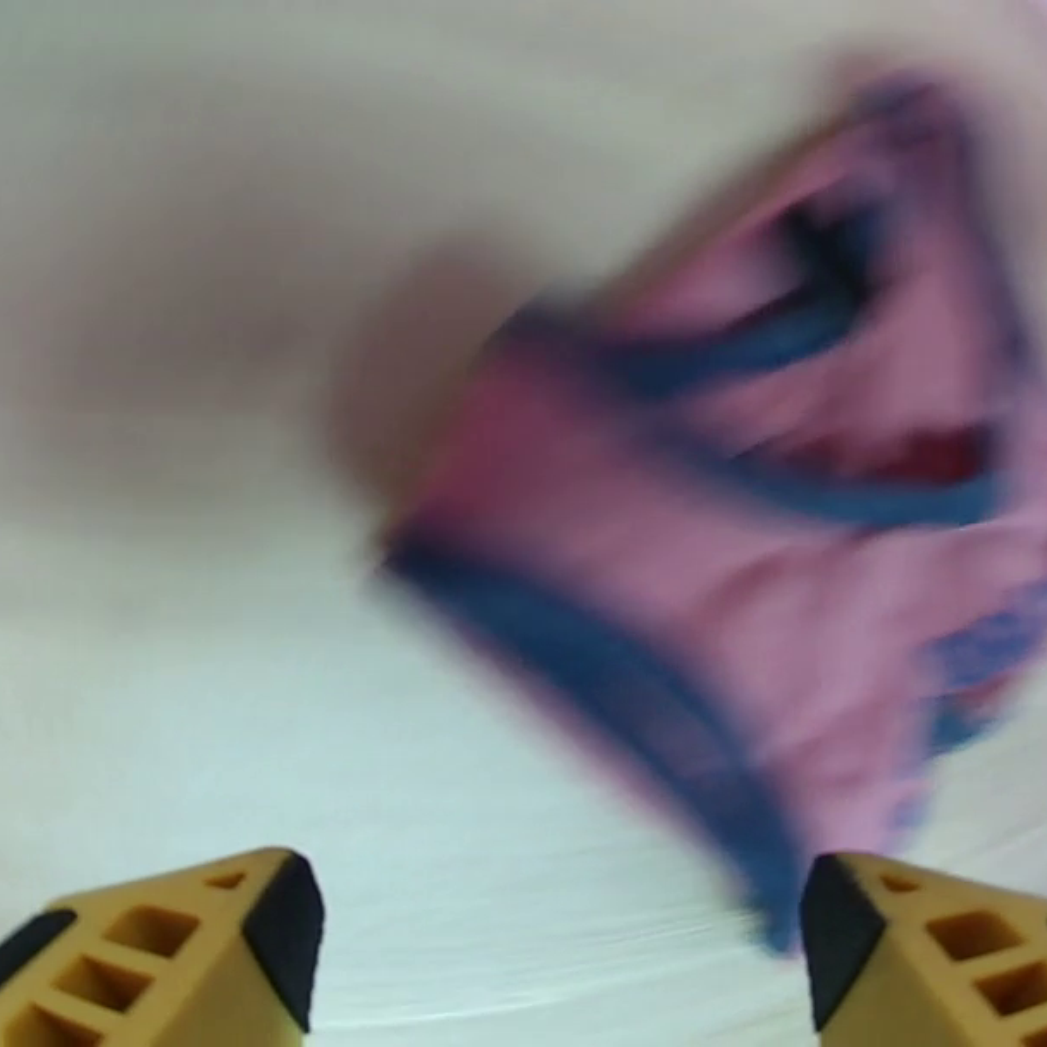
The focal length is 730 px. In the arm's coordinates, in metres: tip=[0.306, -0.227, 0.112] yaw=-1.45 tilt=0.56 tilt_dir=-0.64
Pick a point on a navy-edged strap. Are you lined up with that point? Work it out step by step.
Navy-edged strap: pixel (615, 681)
Where the gripper would land: (398, 688)
Error right in the picture ~ 0.051 m
Error up in the picture ~ 0.004 m
Picture right, in the arm's axes = (cos(yaw), sin(yaw)) = (cos(-1.45), sin(-1.45)) = (0.121, -0.993)
Picture up, in the arm's axes = (-sin(yaw), cos(yaw)) = (0.993, 0.121)
Move = error right * picture right + error up * picture up = 0.051 * (0.121, -0.993) + 0.004 * (0.993, 0.121) = (0.010, -0.050) m
Target = tip + move = (0.306, -0.227) + (0.010, -0.050) = (0.316, -0.277) m
Length of the move = sqrt(0.010**2 + (-0.050)**2) = 0.051 m
Lined up (within 0.02 m)? 0.051 >= 0.02, so no
